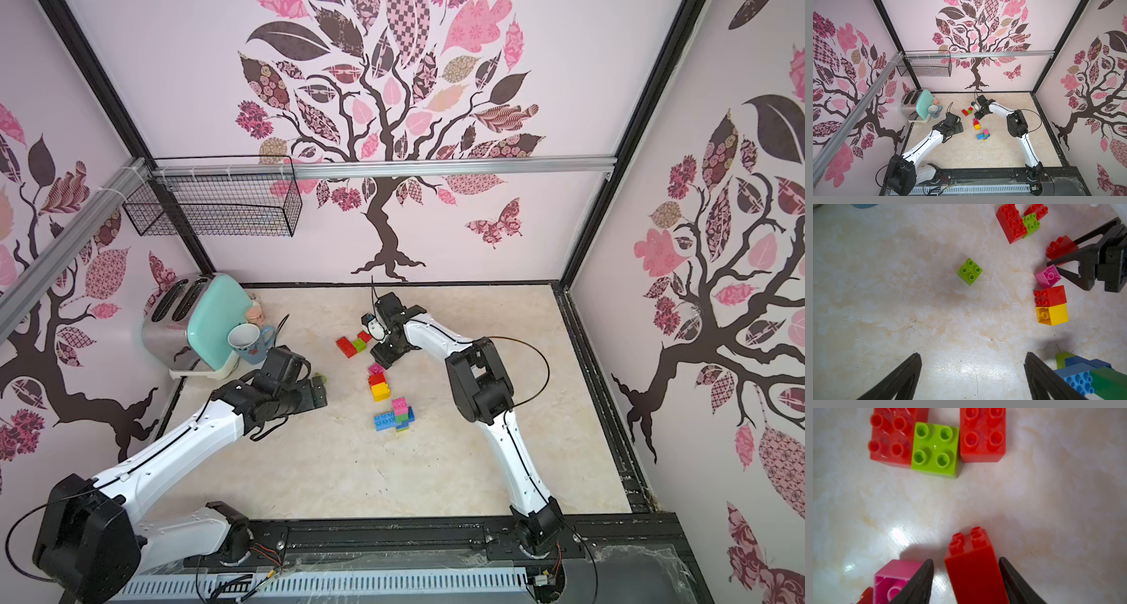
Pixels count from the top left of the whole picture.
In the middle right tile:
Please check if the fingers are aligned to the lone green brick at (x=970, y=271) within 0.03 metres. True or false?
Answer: False
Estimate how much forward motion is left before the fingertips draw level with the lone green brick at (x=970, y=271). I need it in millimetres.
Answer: 122 millimetres
